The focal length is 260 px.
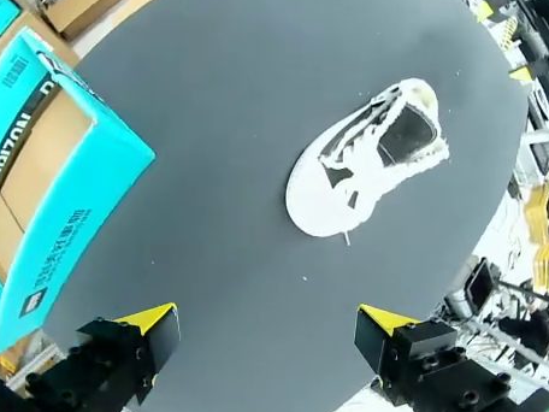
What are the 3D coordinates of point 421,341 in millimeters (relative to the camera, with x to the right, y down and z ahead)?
(46, 41, 61)

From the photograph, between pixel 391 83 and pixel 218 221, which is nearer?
pixel 218 221

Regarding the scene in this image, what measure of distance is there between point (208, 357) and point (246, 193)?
0.226 m

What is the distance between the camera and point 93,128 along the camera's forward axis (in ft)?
0.452

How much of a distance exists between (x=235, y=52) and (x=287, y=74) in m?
0.076

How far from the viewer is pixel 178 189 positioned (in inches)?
11.25

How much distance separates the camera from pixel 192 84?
286mm

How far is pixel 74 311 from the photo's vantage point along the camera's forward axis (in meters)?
0.262

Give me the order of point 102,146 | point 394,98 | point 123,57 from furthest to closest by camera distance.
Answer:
point 123,57 > point 394,98 > point 102,146

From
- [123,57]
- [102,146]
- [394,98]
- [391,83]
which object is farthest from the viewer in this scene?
[391,83]

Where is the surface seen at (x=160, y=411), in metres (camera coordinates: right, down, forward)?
(-0.185, 0.332, 0.282)

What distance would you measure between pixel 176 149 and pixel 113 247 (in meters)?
0.147

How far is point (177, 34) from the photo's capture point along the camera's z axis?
0.280 metres

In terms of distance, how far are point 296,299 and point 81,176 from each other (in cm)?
27.7

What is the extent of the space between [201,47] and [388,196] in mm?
325

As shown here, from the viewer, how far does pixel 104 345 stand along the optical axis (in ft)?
0.193

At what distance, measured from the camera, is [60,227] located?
0.174m

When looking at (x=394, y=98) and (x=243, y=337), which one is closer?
(x=394, y=98)

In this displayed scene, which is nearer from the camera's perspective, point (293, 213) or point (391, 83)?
point (293, 213)

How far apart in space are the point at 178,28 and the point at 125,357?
385 mm

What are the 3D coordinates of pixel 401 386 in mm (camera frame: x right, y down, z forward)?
(42, 57, 59)

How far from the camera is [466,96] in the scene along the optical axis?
0.350m

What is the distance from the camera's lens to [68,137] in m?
0.256
